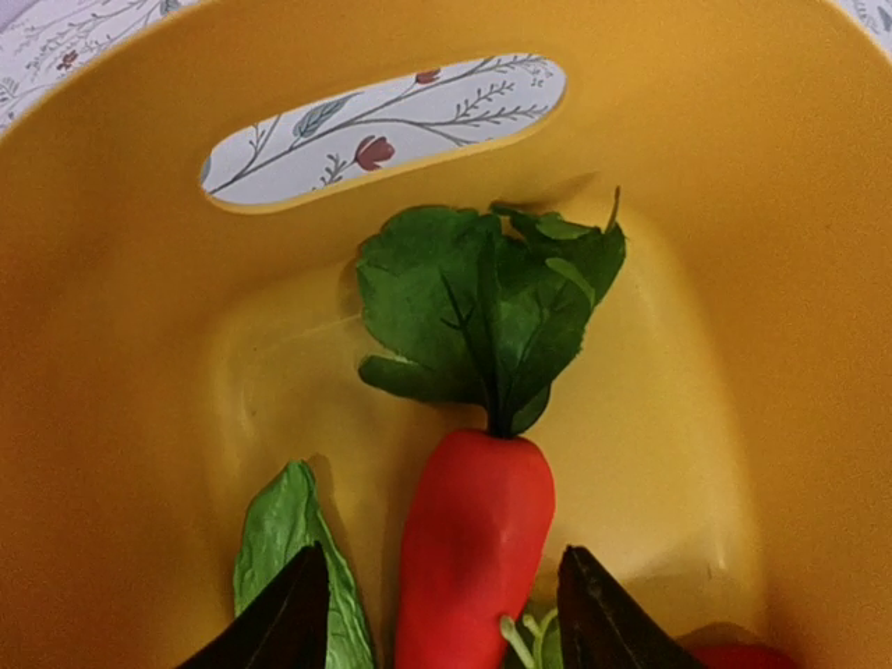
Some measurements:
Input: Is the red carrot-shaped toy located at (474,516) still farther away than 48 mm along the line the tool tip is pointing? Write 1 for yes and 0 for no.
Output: 0
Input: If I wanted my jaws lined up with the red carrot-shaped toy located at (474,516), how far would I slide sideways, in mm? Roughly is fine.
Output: Something like 8 mm right.
